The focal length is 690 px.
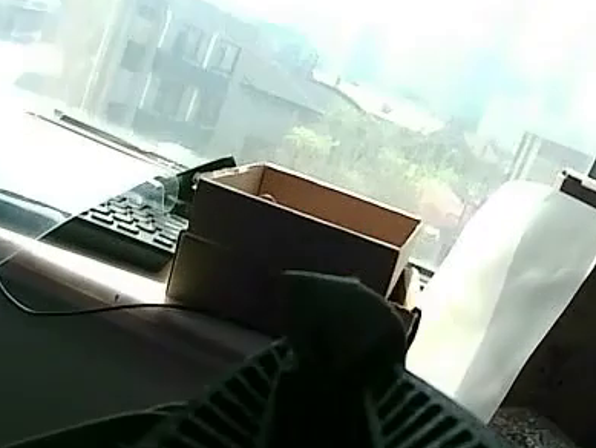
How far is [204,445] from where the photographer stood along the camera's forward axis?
0.101m

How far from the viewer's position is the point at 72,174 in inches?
27.95

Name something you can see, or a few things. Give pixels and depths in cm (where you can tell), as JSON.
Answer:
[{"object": "keyboard", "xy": [129, 221], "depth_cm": 65.0}, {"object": "white bag", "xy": [504, 292]}, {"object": "grey shirt", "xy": [337, 313]}, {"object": "open cardboard box", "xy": [291, 237], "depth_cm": 55.0}, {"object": "bright window", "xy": [337, 14]}]

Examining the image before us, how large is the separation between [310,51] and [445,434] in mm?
838

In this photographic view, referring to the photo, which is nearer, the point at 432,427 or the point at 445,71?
the point at 432,427

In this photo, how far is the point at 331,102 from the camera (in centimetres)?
90.9

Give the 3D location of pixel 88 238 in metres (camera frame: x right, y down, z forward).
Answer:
(-0.182, 0.013, 0.626)

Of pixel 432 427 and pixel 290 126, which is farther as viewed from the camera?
pixel 290 126

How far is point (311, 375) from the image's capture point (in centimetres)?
12.4

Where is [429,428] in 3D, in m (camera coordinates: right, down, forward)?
(0.020, 0.031, 0.103)

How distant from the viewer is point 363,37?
885 mm

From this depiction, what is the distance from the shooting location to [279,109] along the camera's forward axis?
0.922 m

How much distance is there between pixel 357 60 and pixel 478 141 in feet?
0.615

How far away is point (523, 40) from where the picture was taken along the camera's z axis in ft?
2.783

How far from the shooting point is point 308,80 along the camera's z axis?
2.980 ft

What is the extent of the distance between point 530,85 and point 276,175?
1.185 ft

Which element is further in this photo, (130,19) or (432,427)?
(130,19)

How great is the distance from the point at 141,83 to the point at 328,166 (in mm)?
268
